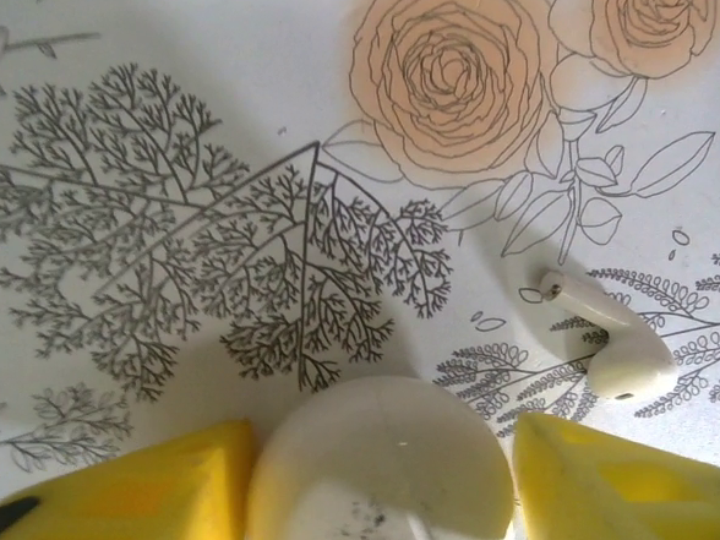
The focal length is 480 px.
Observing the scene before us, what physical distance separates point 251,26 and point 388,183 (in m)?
0.037

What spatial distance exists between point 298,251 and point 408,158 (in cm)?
2.7

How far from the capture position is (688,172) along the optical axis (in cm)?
9.6

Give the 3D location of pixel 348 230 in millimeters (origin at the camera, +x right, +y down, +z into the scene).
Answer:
(-2, -7, 91)

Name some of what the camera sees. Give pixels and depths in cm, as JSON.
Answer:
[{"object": "patterned counter", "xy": [224, 70], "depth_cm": 8.4}, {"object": "white case", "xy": [383, 456], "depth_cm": 8.0}]

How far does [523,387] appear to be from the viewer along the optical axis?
100 millimetres

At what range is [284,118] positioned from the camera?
8.7cm

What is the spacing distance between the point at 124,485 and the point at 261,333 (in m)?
0.034

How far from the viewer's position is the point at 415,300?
9.5 cm

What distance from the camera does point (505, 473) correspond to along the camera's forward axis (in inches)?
3.31

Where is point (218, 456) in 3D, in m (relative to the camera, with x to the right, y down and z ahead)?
(-0.023, 0.030, 0.079)

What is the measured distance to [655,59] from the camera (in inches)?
3.58

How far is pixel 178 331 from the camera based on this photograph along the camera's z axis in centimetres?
9.2

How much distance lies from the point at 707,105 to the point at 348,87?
0.073 m

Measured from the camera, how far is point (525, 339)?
9.9 centimetres
